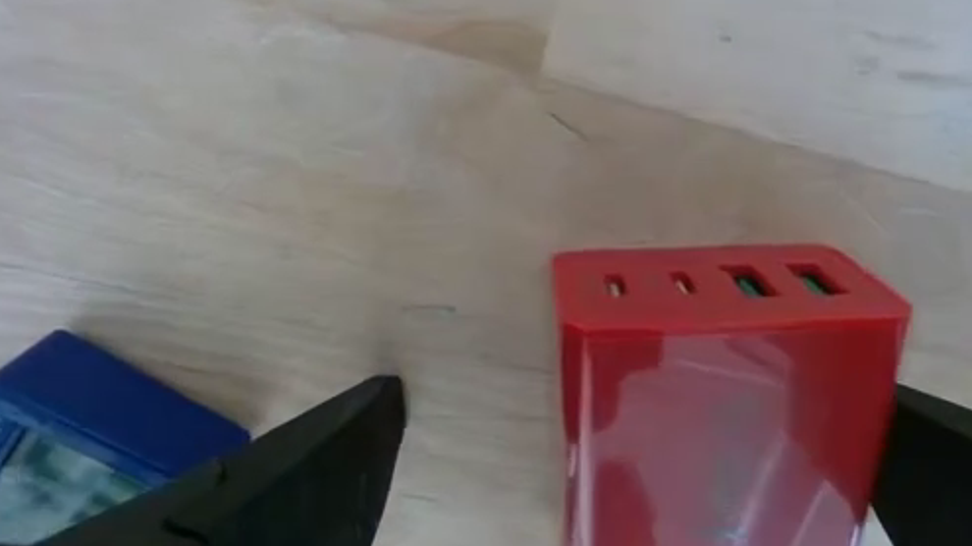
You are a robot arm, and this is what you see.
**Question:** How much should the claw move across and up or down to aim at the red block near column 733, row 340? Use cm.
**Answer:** Needs 1.0 centimeters right and 2.5 centimeters up to point at the red block near column 733, row 340.

